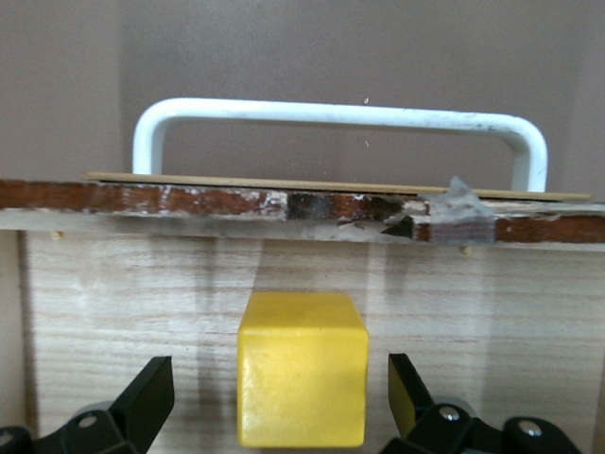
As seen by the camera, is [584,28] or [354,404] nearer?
[354,404]

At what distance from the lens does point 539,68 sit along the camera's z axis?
27.7 centimetres

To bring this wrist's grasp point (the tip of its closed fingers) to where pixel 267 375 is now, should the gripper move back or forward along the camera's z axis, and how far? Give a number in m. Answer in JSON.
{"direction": "back", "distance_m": 0.030}

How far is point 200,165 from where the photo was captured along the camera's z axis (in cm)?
28.2

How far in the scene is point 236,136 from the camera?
0.279 m

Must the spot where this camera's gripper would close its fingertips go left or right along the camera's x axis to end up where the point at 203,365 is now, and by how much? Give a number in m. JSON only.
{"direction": "left", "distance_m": 0.041}

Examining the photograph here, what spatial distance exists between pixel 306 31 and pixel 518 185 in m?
0.191

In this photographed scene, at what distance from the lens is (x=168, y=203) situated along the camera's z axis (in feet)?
0.354

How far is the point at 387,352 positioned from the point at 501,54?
23.9cm

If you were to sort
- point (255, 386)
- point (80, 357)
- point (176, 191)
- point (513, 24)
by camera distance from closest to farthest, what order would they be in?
point (176, 191), point (255, 386), point (80, 357), point (513, 24)

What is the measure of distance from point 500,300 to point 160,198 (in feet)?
0.557

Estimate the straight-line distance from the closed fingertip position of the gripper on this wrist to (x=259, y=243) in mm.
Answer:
56

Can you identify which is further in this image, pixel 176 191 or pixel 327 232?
pixel 327 232

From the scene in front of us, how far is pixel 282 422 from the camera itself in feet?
0.446

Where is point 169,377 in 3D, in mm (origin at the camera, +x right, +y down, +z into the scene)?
(-54, 60, 147)

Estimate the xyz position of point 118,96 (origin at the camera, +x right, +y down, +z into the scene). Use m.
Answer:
(-0.139, -0.098, 0.270)

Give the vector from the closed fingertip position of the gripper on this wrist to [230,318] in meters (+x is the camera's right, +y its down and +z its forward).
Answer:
(-0.026, -0.015, 0.019)

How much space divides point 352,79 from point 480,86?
0.099 m

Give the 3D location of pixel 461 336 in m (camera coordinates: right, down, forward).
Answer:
(0.081, 0.056, 0.189)

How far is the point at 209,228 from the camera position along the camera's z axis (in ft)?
0.415

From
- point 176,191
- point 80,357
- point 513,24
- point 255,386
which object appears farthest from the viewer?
point 513,24

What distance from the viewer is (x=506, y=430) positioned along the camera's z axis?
97mm

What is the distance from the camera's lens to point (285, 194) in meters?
0.110

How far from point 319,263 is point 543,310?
12.0cm

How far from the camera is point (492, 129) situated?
5.70 inches

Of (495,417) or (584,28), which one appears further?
(584,28)

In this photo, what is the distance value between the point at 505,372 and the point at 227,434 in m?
0.151
